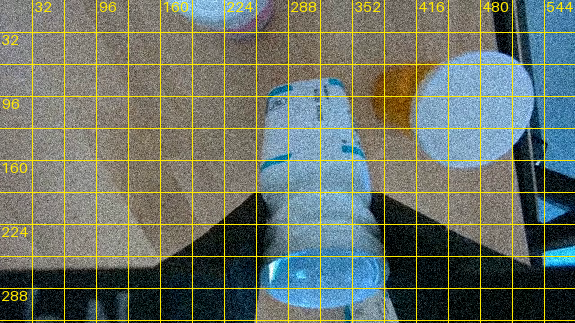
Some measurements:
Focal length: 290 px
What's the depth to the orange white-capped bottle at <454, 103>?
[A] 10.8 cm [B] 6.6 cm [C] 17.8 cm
A
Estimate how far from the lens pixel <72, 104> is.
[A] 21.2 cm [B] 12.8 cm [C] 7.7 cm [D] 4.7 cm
A
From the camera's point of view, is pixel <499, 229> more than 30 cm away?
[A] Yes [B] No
B
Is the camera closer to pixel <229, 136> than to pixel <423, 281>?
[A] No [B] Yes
A
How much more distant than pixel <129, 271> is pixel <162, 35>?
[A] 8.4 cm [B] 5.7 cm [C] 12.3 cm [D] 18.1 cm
C
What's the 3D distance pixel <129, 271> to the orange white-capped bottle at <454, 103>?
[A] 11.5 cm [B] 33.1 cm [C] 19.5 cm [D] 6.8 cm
A
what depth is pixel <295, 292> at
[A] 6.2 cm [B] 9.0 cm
B
